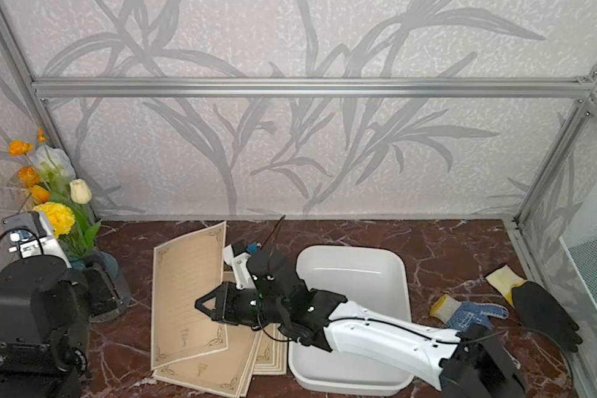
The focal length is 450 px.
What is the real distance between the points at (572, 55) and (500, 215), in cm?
44.4
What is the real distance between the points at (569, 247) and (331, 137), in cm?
56.5
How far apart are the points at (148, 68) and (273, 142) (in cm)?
31.8
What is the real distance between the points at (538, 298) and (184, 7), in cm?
99.4
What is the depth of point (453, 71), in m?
0.962
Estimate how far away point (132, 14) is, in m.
0.867
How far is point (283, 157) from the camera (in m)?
1.133
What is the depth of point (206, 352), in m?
0.769
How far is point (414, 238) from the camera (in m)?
1.192
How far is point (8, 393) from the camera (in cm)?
38.6
